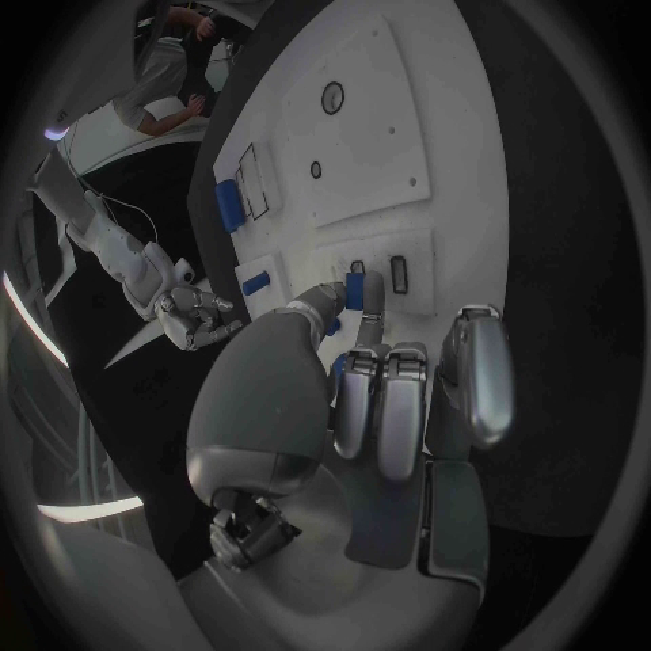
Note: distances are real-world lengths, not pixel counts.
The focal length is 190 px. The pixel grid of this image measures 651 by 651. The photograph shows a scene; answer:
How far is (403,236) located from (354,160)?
0.181 ft

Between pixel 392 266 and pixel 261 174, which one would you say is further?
pixel 261 174

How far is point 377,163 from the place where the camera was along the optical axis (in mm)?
99

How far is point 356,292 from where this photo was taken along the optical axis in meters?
0.13

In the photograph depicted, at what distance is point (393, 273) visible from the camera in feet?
0.41

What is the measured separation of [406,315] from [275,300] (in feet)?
0.55

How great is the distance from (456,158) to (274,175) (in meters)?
0.17

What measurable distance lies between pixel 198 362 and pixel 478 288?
1.45m

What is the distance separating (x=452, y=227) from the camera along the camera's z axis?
0.09 meters

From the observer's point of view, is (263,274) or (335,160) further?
(263,274)

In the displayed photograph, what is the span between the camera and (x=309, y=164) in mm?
130

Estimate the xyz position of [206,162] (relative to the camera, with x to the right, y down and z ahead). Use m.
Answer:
(-0.260, -0.285, 0.281)

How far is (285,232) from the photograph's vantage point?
0.19m

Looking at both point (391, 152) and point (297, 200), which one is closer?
point (391, 152)

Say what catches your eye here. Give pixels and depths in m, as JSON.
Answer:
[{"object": "small blue peg", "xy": [357, 290], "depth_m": 0.131}]

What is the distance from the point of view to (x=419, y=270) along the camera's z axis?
0.11 m

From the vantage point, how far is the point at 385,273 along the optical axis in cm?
13.0

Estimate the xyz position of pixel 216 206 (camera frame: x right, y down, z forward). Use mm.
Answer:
(-233, -202, 310)
